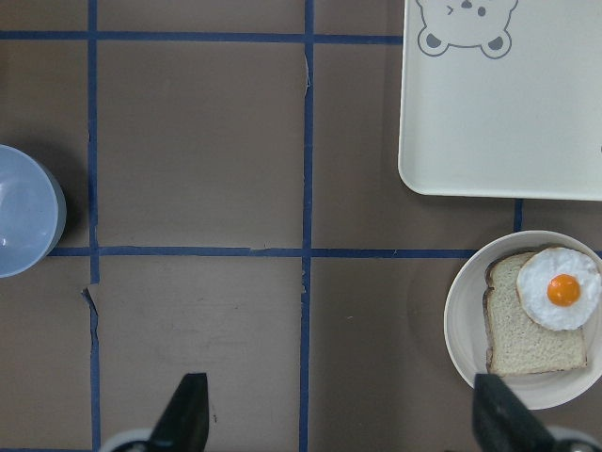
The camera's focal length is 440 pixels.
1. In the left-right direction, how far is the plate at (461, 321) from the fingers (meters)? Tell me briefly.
Measured sideways from the fingers, the position of the plate at (461, 321) is 0.163 meters right.
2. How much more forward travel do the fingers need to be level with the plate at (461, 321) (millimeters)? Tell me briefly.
Looking down the gripper's axis, the fingertips are behind the plate at (461, 321) by 327 millimeters.
